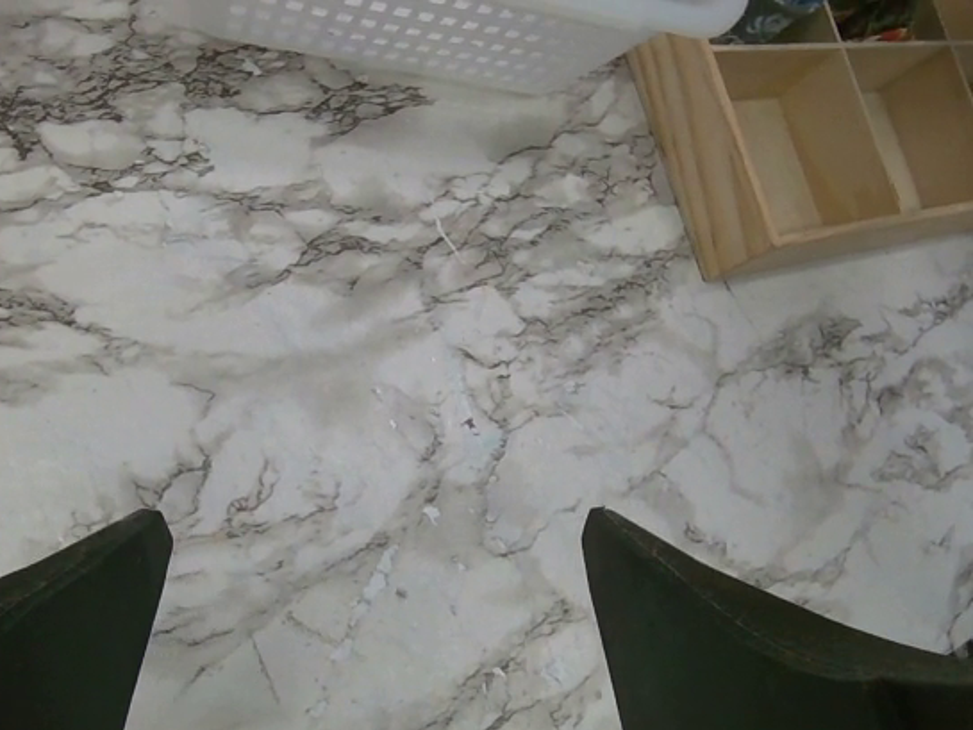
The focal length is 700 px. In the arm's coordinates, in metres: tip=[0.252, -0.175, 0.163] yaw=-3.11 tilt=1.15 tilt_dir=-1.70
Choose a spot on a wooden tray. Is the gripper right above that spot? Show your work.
Wooden tray: at (813, 147)
Going straight down, the gripper lands at: (261, 567)
Gap right in the picture ~ 0.327 m
Gap up in the picture ~ 0.269 m
Picture right, in the arm's axes = (cos(yaw), sin(yaw)) = (cos(-3.11), sin(-3.11)) = (-1.000, -0.032)
Picture up, in the arm's axes = (-sin(yaw), cos(yaw)) = (0.032, -1.000)
Move = gap right * picture right + gap up * picture up = 0.327 * (-1.000, -0.032) + 0.269 * (0.032, -1.000) = (-0.318, -0.279) m
New position = tip + move = (0.252, -0.175) + (-0.318, -0.279) = (-0.066, -0.454) m
Length of the move = sqrt((-0.318)**2 + (-0.279)**2) = 0.423 m
Lined up (within 0.02 m)? 0.423 >= 0.02, so no
